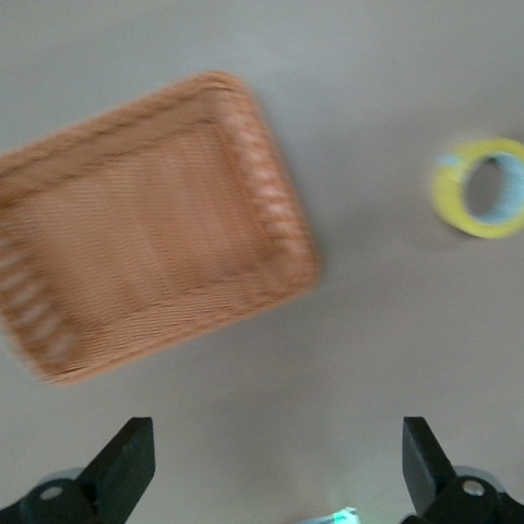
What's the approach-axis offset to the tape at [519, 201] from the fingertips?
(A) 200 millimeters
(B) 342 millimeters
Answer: B
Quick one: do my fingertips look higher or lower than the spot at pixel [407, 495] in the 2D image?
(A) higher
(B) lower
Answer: A
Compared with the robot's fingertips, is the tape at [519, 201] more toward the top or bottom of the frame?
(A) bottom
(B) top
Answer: B
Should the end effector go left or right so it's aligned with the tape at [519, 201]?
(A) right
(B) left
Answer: A
